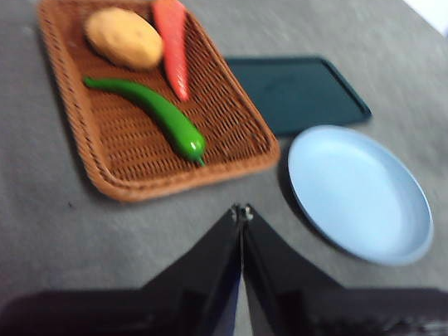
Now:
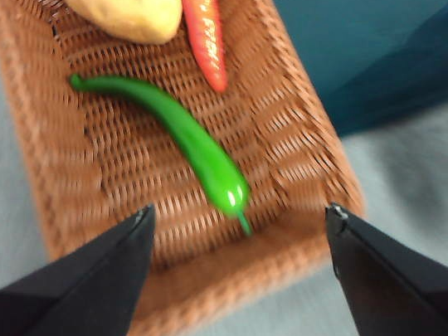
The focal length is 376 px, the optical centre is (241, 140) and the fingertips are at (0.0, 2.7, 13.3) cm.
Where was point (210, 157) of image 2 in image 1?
[180, 123]
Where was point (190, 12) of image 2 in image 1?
[167, 50]
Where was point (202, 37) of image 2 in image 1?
[174, 65]
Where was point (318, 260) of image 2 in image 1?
[251, 166]
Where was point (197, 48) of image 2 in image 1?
[170, 72]
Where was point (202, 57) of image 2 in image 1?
[173, 77]
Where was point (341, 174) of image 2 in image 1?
[264, 131]
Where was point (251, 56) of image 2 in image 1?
[204, 78]
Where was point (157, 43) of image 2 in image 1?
[145, 67]
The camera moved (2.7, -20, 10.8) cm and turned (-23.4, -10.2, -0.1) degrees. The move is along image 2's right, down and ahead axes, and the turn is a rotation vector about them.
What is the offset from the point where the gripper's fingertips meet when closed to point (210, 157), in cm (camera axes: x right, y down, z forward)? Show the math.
Same point in image 1: (180, 123)
Lens distortion: small
Without the rotation = (180, 123) rotated by (23.4, 10.2, 0.1) degrees = (246, -42)
Shift in y = -42 - 157 = -199 px
Pixels from centre = -42 - 140 = -182 px
Depth = (focal length * move down - pixels from centre * move ahead) / shift = (376 * (-20) - (-182) * 10.8) / (-199) = (-7520 - (-1965.6)) / (-199) = -5554.4 / (-199) = 27.9 cm
Right of the camera = (x - centre x) * depth / focal length = (210 - 241) * 27.9 / 376 = -2.3 cm
Down from the camera = (y - centre y) * depth / focal length = (157 - 140) * 27.9 / 376 = 1.3 cm
Offset = (right, down, depth) - fingertips = (-2.3, 1.3, 27.9) - (0.0, 2.7, 13.3) = (-2.3, -1.4, 14.6) cm
Between the fingers? no
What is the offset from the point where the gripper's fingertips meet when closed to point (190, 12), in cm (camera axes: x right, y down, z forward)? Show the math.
Same point in image 1: (167, 50)
Lens distortion: small
Without the rotation = (167, 50) rotated by (23.4, 10.2, 0.1) degrees = (228, -138)
Shift in y = -138 - 12 = -150 px
Pixels from centre = -138 - 140 = -278 px
Depth = (focal length * move down - pixels from centre * move ahead) / shift = (376 * (-20) - (-278) * 10.8) / (-150) = (-7520 - (-3002.4)) / (-150) = -4517.6 / (-150) = 30.1 cm
Right of the camera = (x - centre x) * depth / focal length = (190 - 241) * 30.1 / 376 = -4.1 cm
Down from the camera = (y - centre y) * depth / focal length = (12 - 140) * 30.1 / 376 = -10.2 cm
Offset = (right, down, depth) - fingertips = (-4.1, -10.2, 30.1) - (0.0, 2.7, 13.3) = (-4.1, -12.9, 16.8) cm
Between the fingers? no
